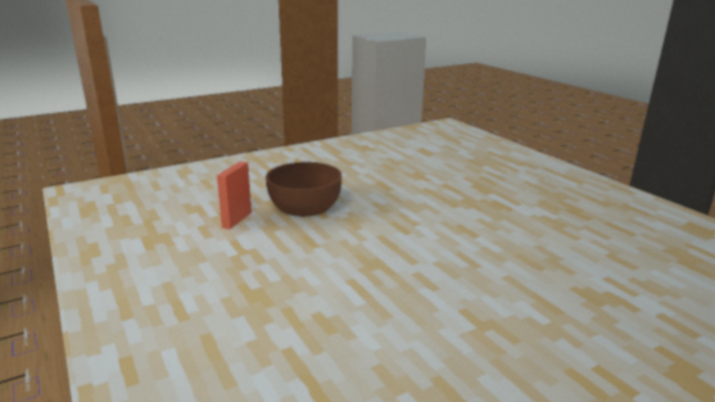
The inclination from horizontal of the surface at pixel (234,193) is 90 degrees.
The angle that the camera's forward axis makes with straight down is 65 degrees.
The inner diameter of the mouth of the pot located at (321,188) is 11 cm.
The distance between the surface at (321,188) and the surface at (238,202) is 12 cm.
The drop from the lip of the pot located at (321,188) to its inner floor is 5 cm.
